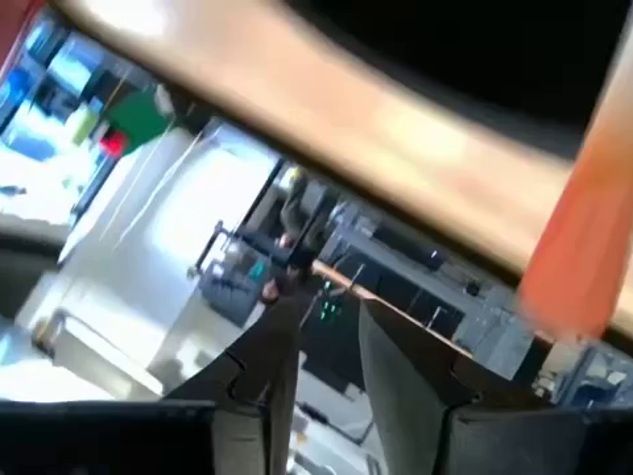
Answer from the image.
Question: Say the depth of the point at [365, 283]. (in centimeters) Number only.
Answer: 333.3

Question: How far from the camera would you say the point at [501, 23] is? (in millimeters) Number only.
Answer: 160

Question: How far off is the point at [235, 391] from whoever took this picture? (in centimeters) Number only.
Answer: 5.9

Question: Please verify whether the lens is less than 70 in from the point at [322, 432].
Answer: no

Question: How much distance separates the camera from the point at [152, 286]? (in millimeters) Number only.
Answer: 4132

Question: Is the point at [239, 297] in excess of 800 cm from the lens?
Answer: no

